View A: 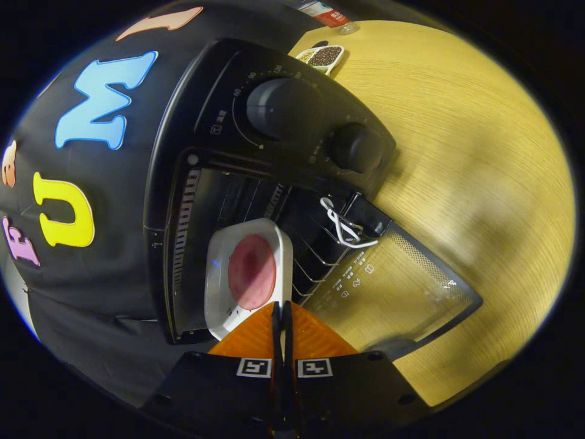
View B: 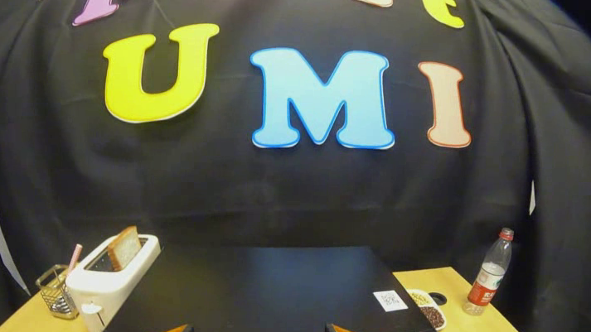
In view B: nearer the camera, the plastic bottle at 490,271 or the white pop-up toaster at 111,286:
the white pop-up toaster
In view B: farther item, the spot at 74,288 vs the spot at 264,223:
the spot at 264,223
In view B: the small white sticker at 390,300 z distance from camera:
23.1 cm
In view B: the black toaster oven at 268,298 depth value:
23.2 cm
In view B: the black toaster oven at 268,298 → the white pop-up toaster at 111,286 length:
21.3 cm
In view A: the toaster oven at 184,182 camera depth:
8.8 cm
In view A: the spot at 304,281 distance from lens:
18.1 cm
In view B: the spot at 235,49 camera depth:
57.0 cm
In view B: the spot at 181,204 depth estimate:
55.8 cm
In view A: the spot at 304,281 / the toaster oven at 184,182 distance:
14.6 cm
